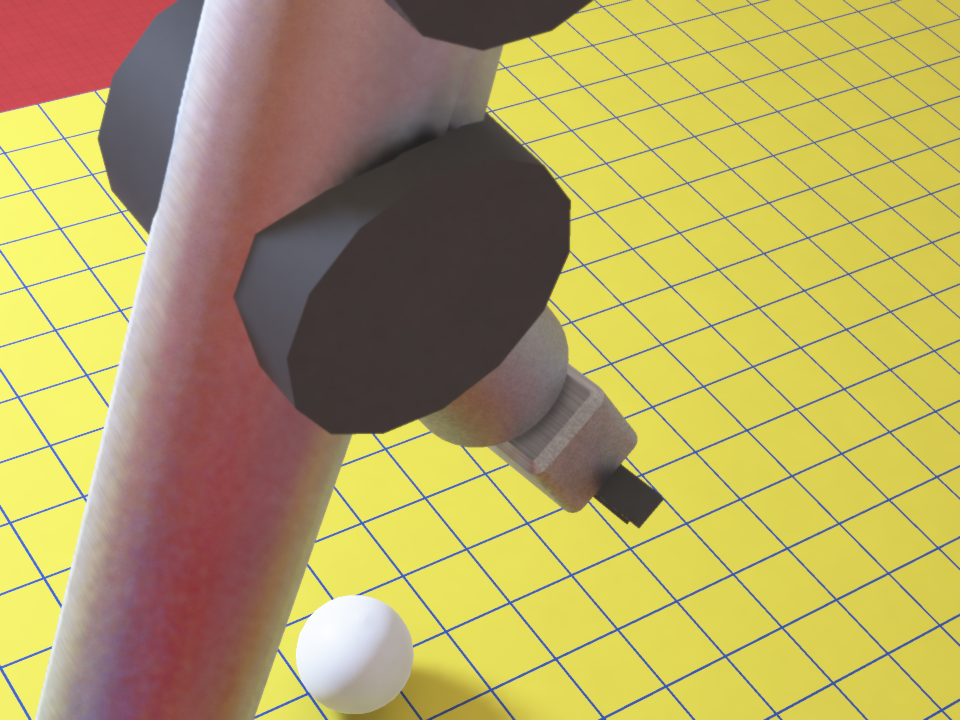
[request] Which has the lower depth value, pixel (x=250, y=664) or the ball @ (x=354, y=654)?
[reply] pixel (x=250, y=664)
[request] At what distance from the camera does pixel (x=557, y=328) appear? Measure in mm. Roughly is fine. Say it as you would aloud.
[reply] six hundred seventy millimetres
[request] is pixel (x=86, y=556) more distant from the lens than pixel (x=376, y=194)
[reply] yes
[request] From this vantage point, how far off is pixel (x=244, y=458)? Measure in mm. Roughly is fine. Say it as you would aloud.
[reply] five hundred sixty-one millimetres
